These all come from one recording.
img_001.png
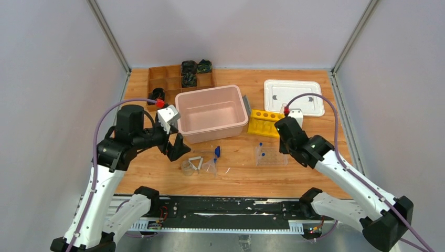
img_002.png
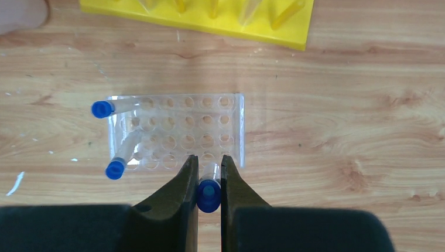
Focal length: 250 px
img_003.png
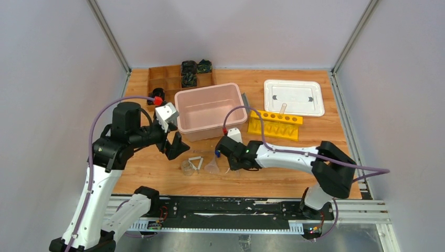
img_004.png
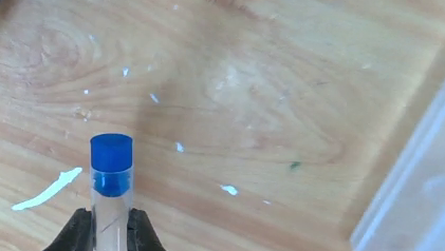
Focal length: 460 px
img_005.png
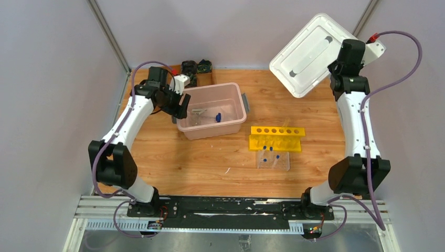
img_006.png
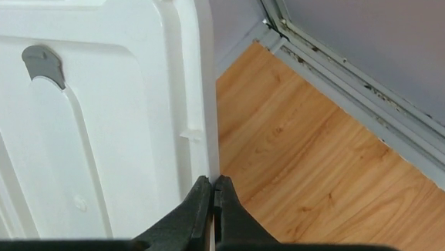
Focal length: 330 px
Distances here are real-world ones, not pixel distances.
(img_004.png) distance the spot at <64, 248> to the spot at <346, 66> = 11.7 centimeters
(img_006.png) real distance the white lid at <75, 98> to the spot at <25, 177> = 9.4 centimeters
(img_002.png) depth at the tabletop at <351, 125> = 28.7 centimeters
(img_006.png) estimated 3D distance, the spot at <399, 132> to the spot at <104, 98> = 42.0 centimeters
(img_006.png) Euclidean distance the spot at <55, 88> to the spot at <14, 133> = 6.4 centimeters
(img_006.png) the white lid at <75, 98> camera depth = 17.5 centimeters
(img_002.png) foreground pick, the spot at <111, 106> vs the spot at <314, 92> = The spot at <111, 106>
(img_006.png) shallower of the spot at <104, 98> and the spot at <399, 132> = The spot at <104, 98>
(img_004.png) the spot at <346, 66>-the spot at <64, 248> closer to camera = The spot at <64, 248>
